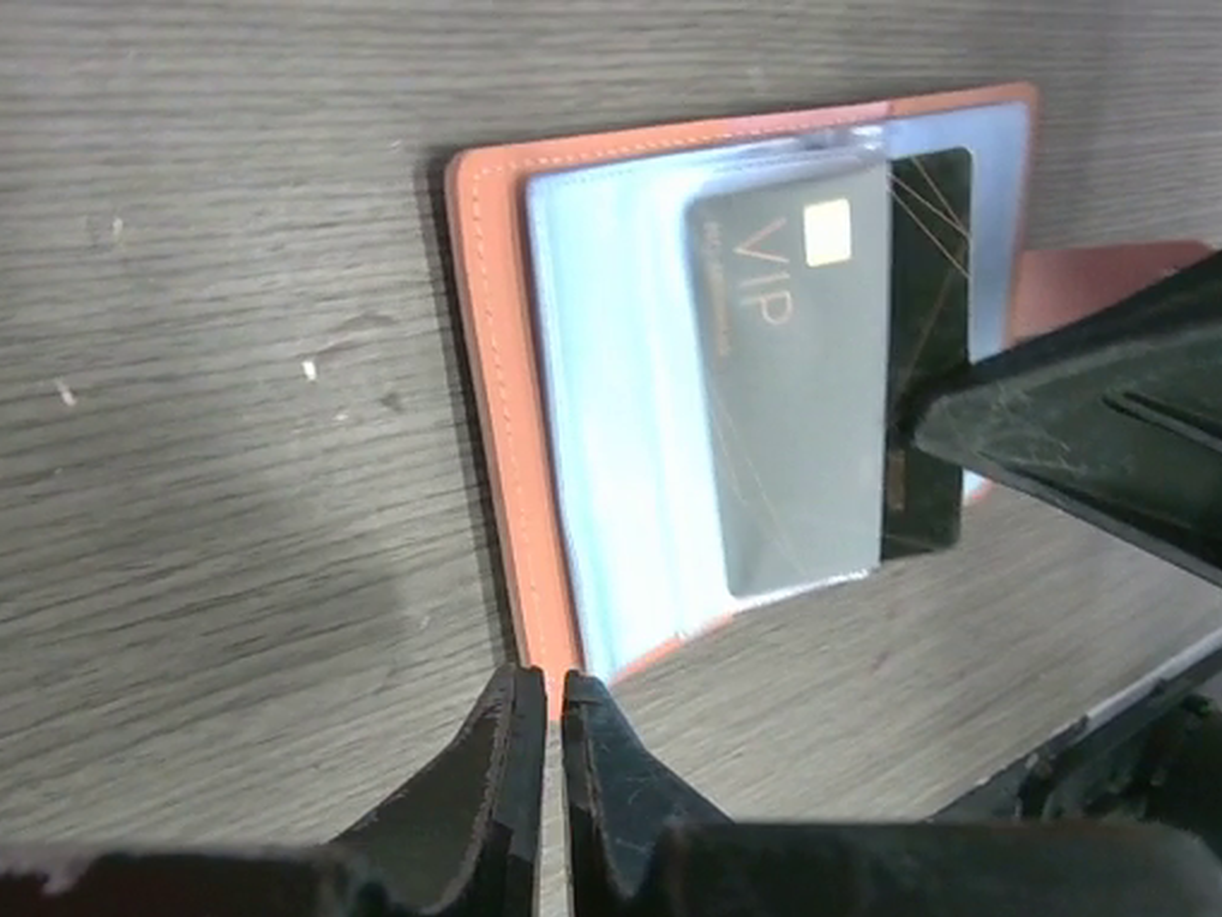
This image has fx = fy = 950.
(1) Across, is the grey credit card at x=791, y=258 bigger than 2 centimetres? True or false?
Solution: True
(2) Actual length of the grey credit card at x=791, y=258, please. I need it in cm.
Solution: 8.5 centimetres, roughly.
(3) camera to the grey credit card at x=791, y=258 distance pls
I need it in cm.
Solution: 17.8 centimetres.
